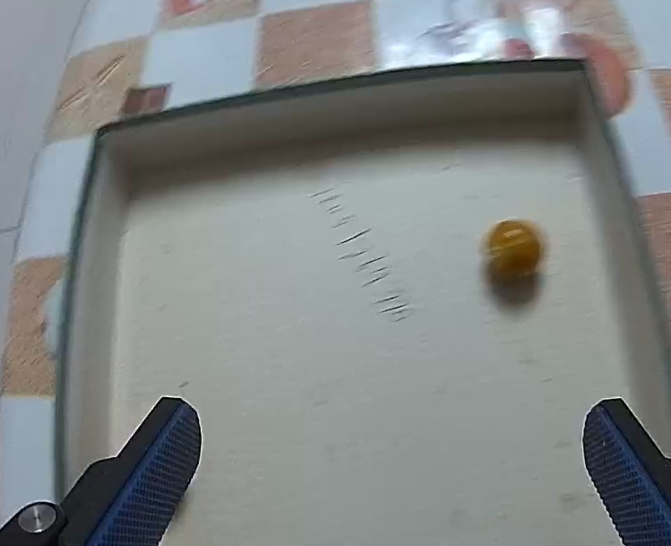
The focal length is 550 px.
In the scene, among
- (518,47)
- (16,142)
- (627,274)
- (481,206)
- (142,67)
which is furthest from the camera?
(16,142)

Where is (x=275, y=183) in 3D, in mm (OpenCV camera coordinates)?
(-25, -37, 227)

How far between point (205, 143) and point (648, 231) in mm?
188

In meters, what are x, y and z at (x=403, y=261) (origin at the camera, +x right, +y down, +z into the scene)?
(0.025, -0.004, 0.204)

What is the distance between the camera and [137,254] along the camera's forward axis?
0.756ft

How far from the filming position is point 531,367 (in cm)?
18.2

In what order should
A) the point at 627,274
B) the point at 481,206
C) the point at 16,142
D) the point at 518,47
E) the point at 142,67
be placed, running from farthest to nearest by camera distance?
the point at 16,142 → the point at 142,67 → the point at 518,47 → the point at 481,206 → the point at 627,274

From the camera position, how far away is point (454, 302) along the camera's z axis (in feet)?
0.641

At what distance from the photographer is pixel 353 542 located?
17.3 centimetres

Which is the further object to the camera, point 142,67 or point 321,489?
point 142,67

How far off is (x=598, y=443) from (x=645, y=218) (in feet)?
0.427

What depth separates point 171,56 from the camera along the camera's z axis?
0.272 m

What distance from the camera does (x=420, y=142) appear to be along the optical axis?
0.725ft

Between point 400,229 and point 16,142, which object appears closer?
point 400,229

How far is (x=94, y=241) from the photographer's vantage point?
0.217 meters

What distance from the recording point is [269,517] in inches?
7.14

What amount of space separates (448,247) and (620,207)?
0.065 m

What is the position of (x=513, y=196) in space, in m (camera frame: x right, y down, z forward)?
(0.069, -0.029, 0.205)

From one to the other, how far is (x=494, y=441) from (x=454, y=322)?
0.045m

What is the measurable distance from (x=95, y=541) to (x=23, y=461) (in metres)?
0.176

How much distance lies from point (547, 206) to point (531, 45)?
0.088 metres

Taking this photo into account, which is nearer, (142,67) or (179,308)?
(179,308)

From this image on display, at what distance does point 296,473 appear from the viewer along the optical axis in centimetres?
18.5
